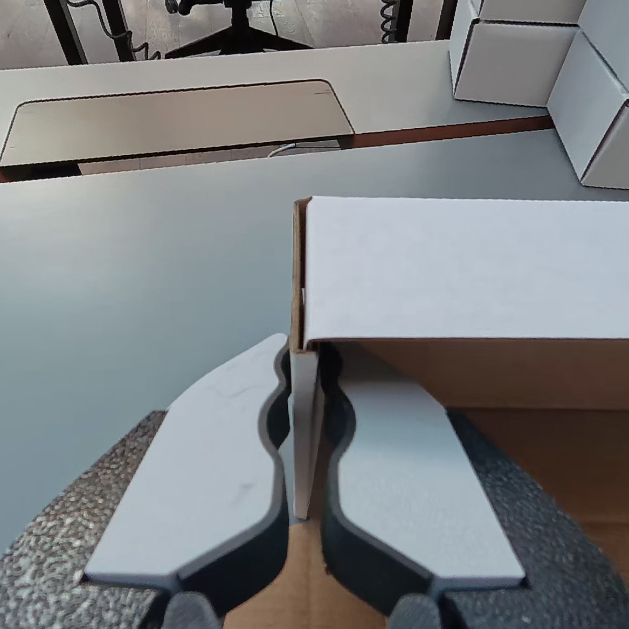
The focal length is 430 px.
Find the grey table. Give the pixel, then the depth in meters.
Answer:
(12, 333), 0.216 meters

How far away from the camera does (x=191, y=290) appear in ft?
0.785

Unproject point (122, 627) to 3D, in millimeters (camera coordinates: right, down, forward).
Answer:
(-25, 41, 51)

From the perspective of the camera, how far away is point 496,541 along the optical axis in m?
0.064

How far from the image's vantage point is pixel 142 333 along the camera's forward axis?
218mm

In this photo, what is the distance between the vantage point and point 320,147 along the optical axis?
351 millimetres

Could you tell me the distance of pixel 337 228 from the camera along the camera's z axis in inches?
4.37

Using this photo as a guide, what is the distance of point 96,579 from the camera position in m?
0.057

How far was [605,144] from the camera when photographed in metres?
0.293

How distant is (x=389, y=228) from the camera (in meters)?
0.112

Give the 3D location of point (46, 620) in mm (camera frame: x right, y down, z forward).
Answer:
(-35, 40, 51)
